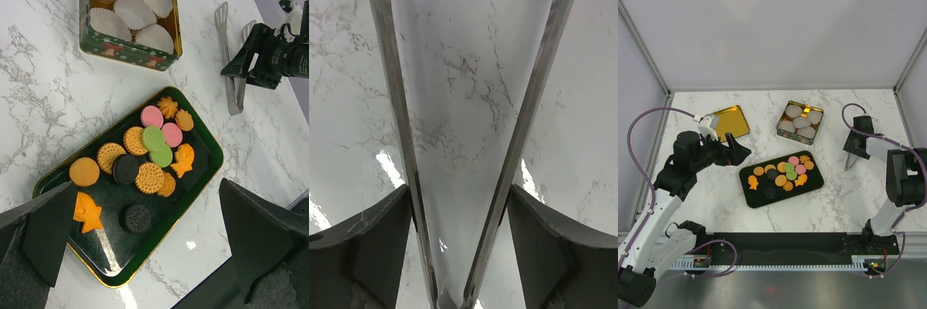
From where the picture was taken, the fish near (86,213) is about 13 inches away.
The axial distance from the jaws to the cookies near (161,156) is 7 inches.
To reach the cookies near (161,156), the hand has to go right.
